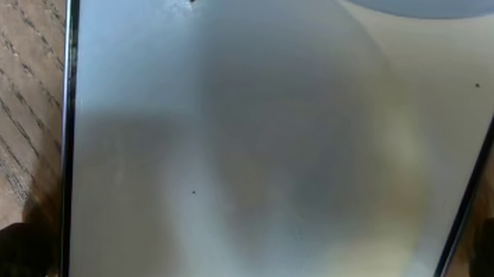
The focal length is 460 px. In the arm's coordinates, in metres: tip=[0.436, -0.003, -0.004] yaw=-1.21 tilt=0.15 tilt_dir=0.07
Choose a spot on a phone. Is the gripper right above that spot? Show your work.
Phone: at (290, 89)
Going straight down, the gripper lands at: (259, 249)
Offset right in the picture ≈ 0.005 m
Offset up in the picture ≈ 0.037 m
Picture right, in the arm's axes = (cos(yaw), sin(yaw)) = (cos(-1.21), sin(-1.21)) = (0.353, -0.936)
Picture up, in the arm's axes = (-sin(yaw), cos(yaw)) = (0.936, 0.353)
Move = offset right * picture right + offset up * picture up = 0.005 * (0.353, -0.936) + 0.037 * (0.936, 0.353) = (0.036, 0.008) m
New position = tip + move = (0.436, -0.003) + (0.036, 0.008) = (0.472, 0.005) m
Length of the move = sqrt(0.036^2 + 0.008^2) = 0.037 m
Lined up (within 0.02 m)? 0.037 >= 0.02, so no
